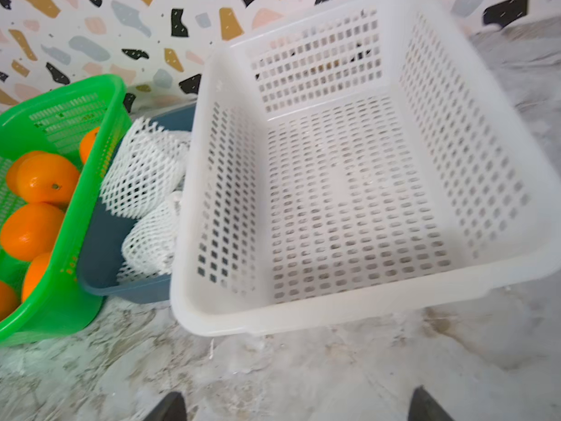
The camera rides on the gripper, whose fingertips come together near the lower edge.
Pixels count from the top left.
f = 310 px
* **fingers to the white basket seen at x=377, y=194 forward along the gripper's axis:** 0.26m
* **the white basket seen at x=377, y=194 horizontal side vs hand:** right
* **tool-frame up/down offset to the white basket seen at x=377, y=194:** down 0.03m
